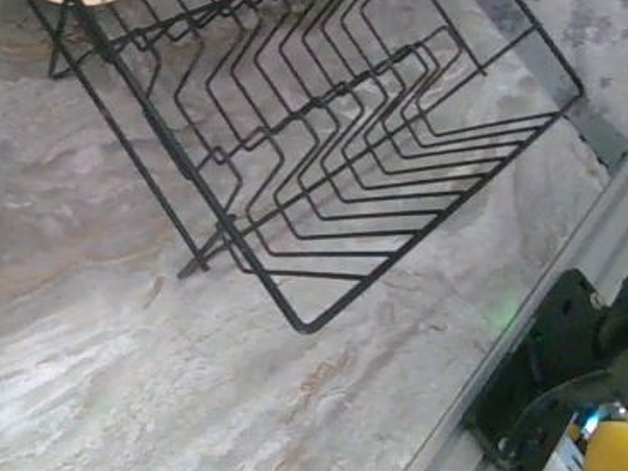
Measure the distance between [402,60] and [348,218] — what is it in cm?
17.8

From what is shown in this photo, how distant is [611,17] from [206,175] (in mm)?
481

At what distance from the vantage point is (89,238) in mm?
392

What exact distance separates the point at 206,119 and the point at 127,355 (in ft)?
0.574

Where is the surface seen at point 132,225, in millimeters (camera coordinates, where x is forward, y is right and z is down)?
(409, -113, -6)

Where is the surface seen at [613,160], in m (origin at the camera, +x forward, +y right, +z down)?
(0.747, 0.316, -0.081)

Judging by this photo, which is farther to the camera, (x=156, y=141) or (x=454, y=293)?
(x=454, y=293)

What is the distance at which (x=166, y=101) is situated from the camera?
451mm

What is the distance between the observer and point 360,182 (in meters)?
0.520

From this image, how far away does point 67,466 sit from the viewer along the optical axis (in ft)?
1.136

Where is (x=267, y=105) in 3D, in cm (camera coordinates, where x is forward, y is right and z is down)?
(49.7, -3.5, -9.7)

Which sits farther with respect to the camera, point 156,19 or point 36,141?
point 156,19

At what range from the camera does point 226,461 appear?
0.396 metres

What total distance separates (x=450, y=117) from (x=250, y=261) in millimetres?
350

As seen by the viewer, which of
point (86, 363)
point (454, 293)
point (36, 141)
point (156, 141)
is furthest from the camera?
point (454, 293)

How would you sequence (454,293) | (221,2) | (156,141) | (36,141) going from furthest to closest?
(454,293) > (221,2) > (156,141) > (36,141)

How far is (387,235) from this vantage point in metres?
0.516

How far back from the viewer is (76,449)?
0.352 metres

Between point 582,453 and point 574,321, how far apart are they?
0.104 meters

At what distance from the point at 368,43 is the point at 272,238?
0.217 meters

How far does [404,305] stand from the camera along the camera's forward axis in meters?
0.508

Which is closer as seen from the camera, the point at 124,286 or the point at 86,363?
the point at 86,363

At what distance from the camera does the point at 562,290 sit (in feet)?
1.967
